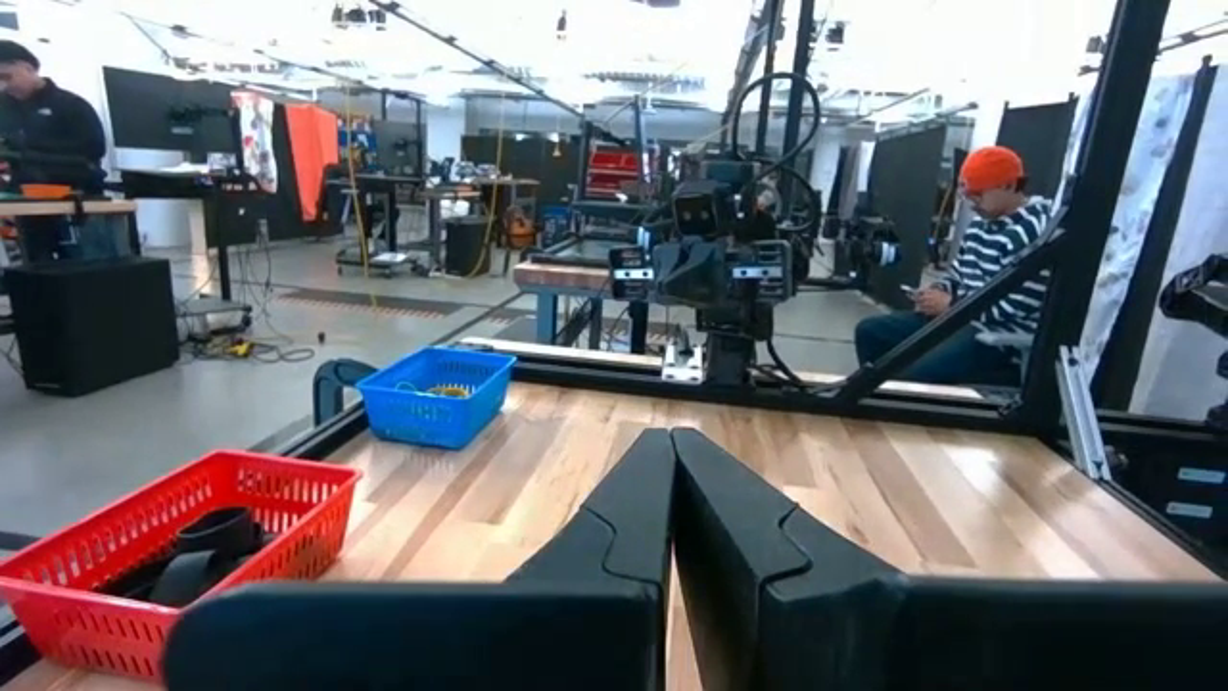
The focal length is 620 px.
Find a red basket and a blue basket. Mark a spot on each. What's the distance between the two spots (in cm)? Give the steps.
Red basket: at (100, 632), depth ≈ 28.6 cm
Blue basket: at (415, 415), depth ≈ 57.5 cm
Offset in the image plane ≈ 8.8 cm
Depth offset = 57.5 − 28.6 = 28.9 cm
Total distance = √(offset in the image plane² + depth offset²) = √(8.8² + 28.9²) = 30.2 cm
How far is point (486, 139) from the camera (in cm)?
485.5
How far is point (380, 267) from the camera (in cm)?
553.6
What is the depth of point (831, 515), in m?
0.516
